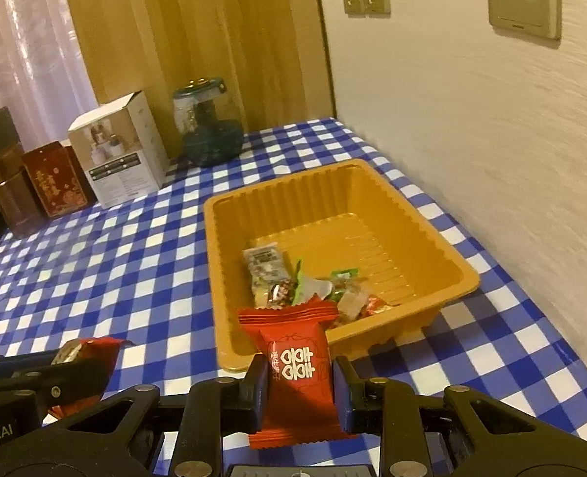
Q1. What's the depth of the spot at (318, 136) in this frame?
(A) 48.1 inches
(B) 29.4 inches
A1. B

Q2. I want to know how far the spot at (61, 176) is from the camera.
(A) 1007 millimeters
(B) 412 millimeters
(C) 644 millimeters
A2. C

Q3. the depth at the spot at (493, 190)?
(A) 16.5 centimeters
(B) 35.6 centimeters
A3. B

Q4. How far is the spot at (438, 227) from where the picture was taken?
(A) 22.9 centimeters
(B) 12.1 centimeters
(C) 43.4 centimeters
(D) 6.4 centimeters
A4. C

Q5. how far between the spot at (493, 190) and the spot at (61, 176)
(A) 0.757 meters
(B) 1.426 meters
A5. A

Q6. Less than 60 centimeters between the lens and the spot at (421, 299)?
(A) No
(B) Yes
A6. B

